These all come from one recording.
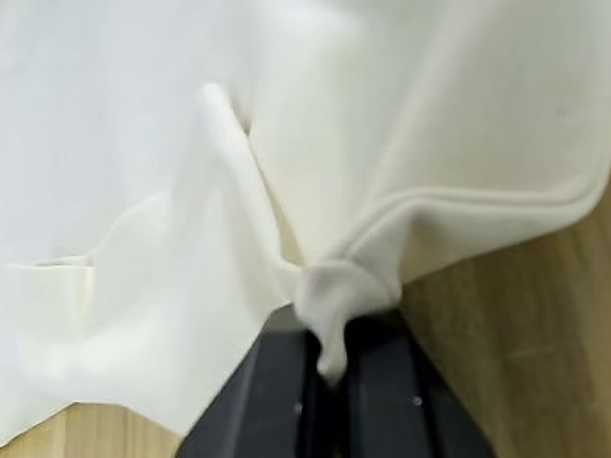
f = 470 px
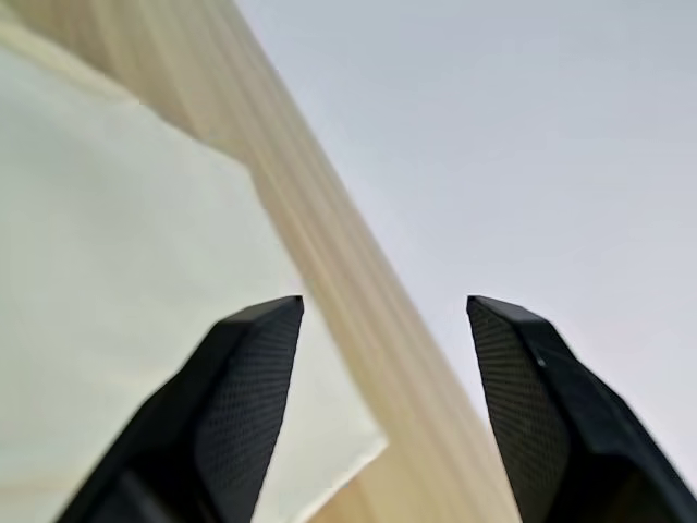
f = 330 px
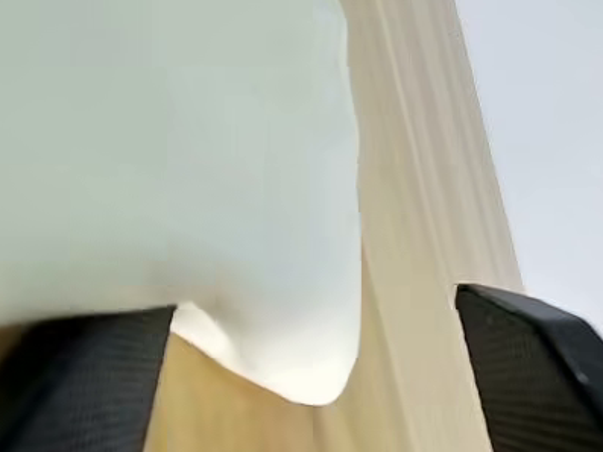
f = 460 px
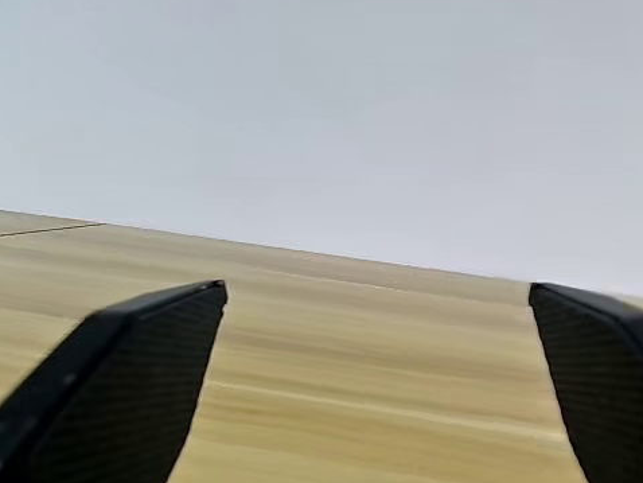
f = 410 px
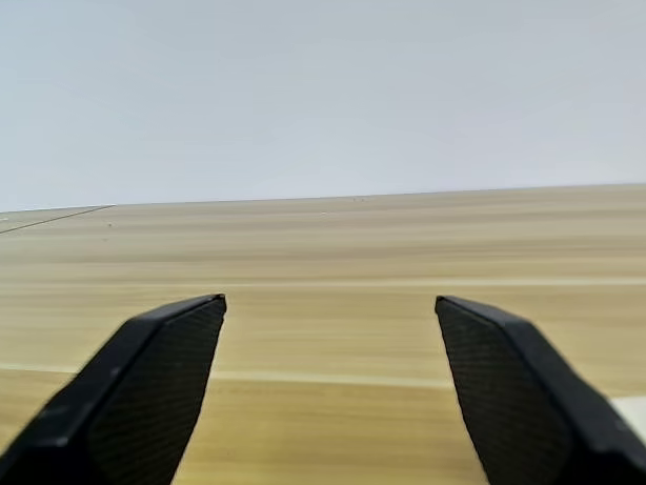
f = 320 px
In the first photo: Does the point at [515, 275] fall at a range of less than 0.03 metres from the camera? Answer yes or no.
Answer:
no
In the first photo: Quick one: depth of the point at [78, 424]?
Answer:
The scene depth at the point at [78, 424] is 0.167 metres.
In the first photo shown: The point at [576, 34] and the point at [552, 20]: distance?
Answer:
Straight-line distance, the point at [576, 34] to the point at [552, 20]: 0.005 metres.
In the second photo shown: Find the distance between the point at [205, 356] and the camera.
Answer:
The distance between the lens and the point at [205, 356] is 0.063 metres.
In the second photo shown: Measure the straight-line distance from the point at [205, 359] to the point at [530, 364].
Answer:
The vector from the point at [205, 359] to the point at [530, 364] has a length of 0.062 metres.
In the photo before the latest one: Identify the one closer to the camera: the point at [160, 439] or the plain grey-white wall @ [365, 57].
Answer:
In the comparison between the point at [160, 439] and the plain grey-white wall @ [365, 57], the closer to the camera is the point at [160, 439].
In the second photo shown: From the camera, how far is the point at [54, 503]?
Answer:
The estimated depth of the point at [54, 503] from the camera is 0.125 metres.
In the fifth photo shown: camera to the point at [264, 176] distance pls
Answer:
The range from the camera to the point at [264, 176] is 0.560 metres.
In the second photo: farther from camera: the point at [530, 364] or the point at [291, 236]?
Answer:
In terms of distance to the camera, between the point at [530, 364] and the point at [291, 236] the larger belongs to the point at [291, 236].
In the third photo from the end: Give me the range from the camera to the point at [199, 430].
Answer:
Measured from the camera, the point at [199, 430] is 0.105 metres away.
